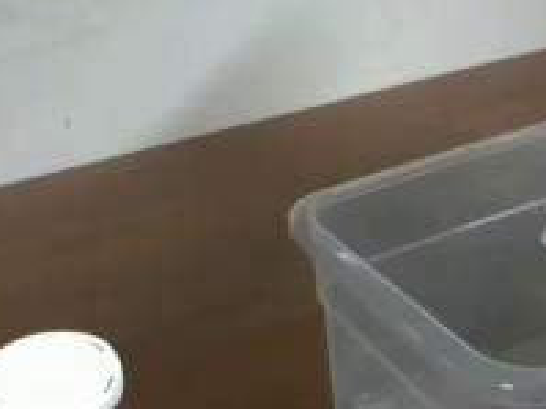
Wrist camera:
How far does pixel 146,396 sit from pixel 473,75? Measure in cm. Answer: I get 43cm.
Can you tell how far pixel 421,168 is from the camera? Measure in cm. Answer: 35cm or so.
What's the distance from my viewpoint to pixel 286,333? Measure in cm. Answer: About 43cm.
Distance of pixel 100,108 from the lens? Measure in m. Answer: 0.63m from the camera.
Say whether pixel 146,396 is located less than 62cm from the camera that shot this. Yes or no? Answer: Yes.
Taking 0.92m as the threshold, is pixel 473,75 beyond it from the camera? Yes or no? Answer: No.
